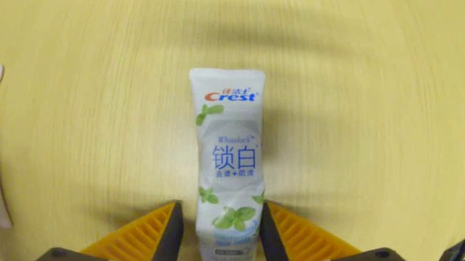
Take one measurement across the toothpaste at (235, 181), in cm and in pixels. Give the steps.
Actual size ~ 3.2 cm
Endpoints: (198, 181), (263, 181)
Size in the image = 263 - 198 = 65 px
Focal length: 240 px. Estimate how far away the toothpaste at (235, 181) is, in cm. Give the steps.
Depth = focal length * actual size / size in the image = 240 * 3.2 / 65 = 11.8 cm
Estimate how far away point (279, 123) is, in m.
0.15
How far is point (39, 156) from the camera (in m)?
0.14
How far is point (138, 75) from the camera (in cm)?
15.7
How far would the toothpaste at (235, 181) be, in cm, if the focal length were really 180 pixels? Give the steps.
Depth = focal length * actual size / size in the image = 180 * 3.2 / 65 = 8.9 cm
